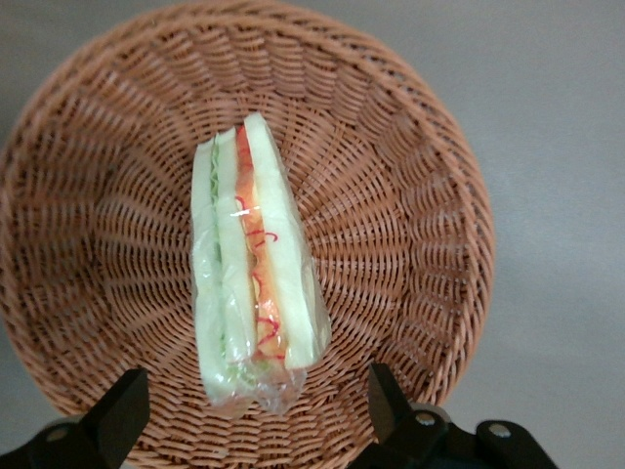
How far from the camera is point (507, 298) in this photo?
280 mm

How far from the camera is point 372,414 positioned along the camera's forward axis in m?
0.143

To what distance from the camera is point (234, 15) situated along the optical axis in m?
0.192

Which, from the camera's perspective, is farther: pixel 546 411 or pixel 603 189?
pixel 546 411

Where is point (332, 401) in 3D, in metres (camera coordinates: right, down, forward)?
(0.012, 0.114, 0.267)

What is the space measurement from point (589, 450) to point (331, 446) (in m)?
0.216

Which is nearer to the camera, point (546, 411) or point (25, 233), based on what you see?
point (25, 233)

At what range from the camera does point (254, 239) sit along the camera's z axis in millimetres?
175

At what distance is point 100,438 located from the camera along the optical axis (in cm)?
10.9

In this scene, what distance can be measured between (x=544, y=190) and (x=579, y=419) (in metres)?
0.185

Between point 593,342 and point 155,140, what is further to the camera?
point 593,342

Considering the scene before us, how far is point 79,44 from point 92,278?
15.8 cm

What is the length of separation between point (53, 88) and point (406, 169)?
7.98 inches

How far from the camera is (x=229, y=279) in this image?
165 mm

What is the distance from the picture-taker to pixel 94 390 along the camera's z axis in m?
0.247

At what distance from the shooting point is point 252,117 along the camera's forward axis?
21.8 cm

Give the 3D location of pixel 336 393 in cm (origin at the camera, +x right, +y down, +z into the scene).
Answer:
(1.5, 11.0, 27.0)
